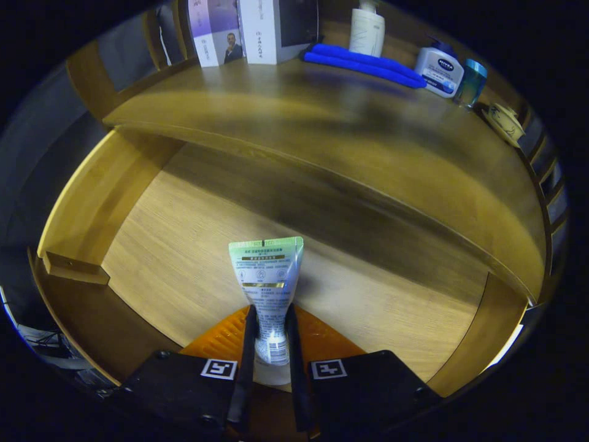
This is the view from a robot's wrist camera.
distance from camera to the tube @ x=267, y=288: 0.113 metres.
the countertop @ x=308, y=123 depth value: 0.100 metres.
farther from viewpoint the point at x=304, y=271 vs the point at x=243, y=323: The point at x=304, y=271.
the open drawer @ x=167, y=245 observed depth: 0.172 metres.
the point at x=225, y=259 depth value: 0.173 metres.
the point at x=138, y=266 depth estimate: 0.162 metres.
